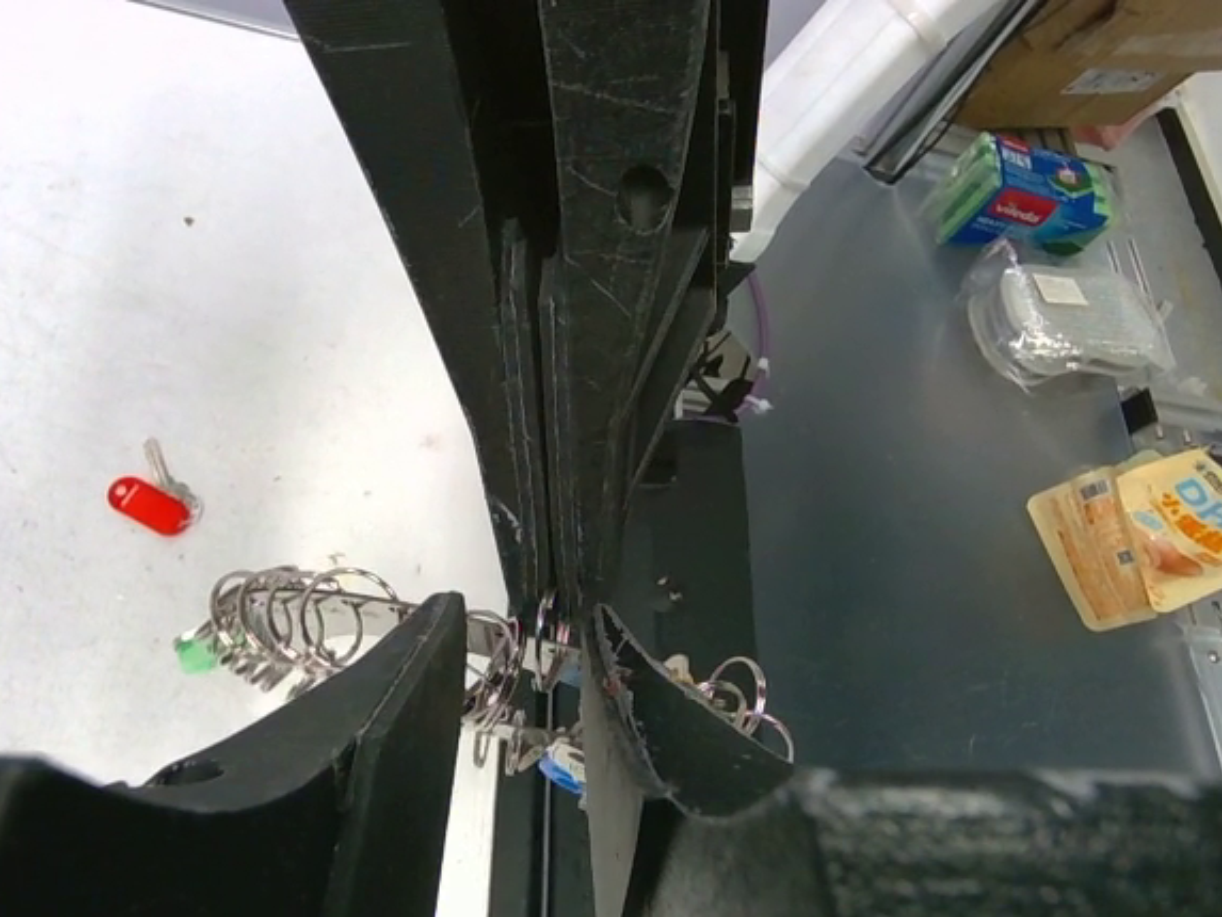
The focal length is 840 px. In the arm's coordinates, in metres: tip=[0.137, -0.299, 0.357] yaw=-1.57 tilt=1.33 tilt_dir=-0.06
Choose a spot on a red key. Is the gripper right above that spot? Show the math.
Red key: pixel (137, 500)
Going straight down, the gripper lands at: (504, 639)
Error right in the image ≈ -0.157 m
Error up in the image ≈ 0.159 m
Image right, in the arm's axes = (cos(yaw), sin(yaw)) = (cos(-1.57), sin(-1.57)) = (0.001, -1.000)
Image up, in the arm's axes = (-sin(yaw), cos(yaw)) = (1.000, 0.001)
Move = error right × image right + error up × image up = -0.157 × (0.001, -1.000) + 0.159 × (1.000, 0.001) = (0.159, 0.157) m
Target = tip + move = (0.137, -0.299) + (0.159, 0.157) = (0.296, -0.142) m
Length of the move = √(0.159² + 0.157²) = 0.223 m
Lined up (within 0.02 m)? 0.223 ≥ 0.02, so no
